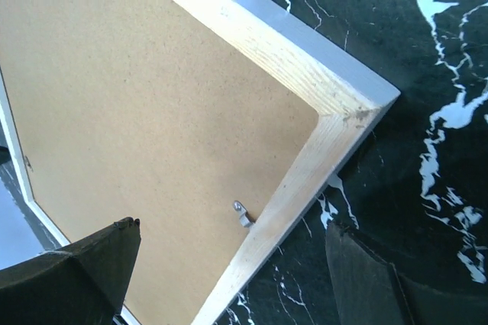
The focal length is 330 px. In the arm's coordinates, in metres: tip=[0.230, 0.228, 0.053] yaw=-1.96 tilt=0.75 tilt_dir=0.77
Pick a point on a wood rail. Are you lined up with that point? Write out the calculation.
Wood rail: pixel (305, 183)
Spot straight below the gripper: (276, 190)
Error right in the picture: about 0.016 m
Error up in the picture: about 0.011 m
Picture right, in the arm's axes = (cos(yaw), sin(yaw)) = (cos(-1.96), sin(-1.96)) = (-0.379, -0.925)
Picture up, in the arm's axes = (-sin(yaw), cos(yaw)) = (0.925, -0.379)
Move = error right * picture right + error up * picture up = 0.016 * (-0.379, -0.925) + 0.011 * (0.925, -0.379) = (0.004, -0.019) m
Target = tip + move = (0.230, 0.228) + (0.004, -0.019) = (0.234, 0.209) m
Length of the move = sqrt(0.004^2 + (-0.019)^2) = 0.019 m
Lined up (within 0.02 m)? 0.019 < 0.02, so yes
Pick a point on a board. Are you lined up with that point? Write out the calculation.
Board: pixel (144, 114)
Spot straight below the gripper: (276, 190)
Error right in the picture: about -0.107 m
Error up in the picture: about 0.014 m
Picture right, in the arm's axes = (cos(yaw), sin(yaw)) = (cos(-1.96), sin(-1.96)) = (-0.379, -0.925)
Picture up, in the arm's axes = (-sin(yaw), cos(yaw)) = (0.925, -0.379)
Move = error right * picture right + error up * picture up = -0.107 * (-0.379, -0.925) + 0.014 * (0.925, -0.379) = (0.054, 0.094) m
Target = tip + move = (0.230, 0.228) + (0.054, 0.094) = (0.284, 0.322) m
Length of the move = sqrt(0.054^2 + 0.094^2) = 0.108 m
Lined up (within 0.02 m)? 0.108 >= 0.02, so no
